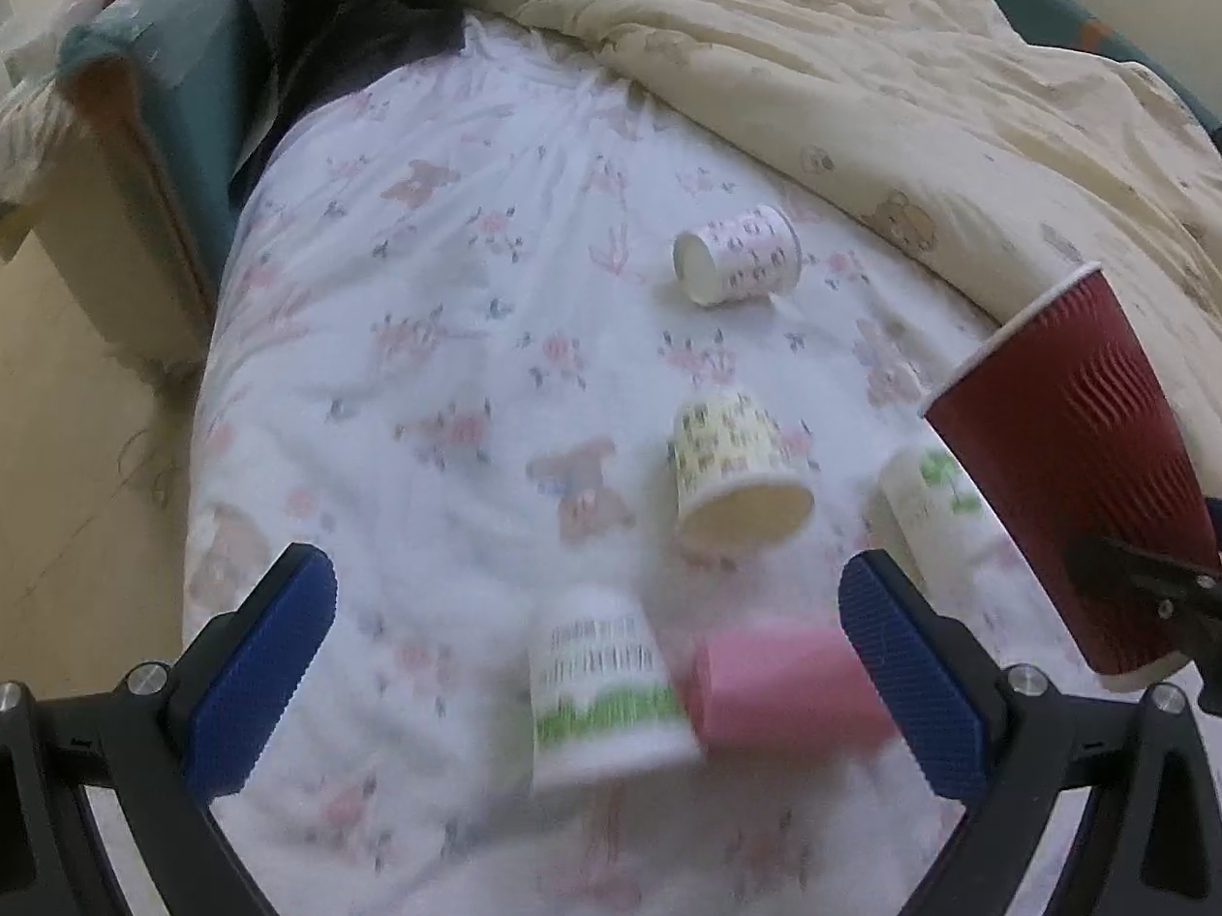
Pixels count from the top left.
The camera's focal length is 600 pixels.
Any cream patterned cup in view? Answer yes or no.

Yes.

Locate a floral white bedsheet with one point.

<428, 342>

Find the pink cylindrical cup. Give the pixel, then the depth in inches.

<786, 690>, 8.4 in

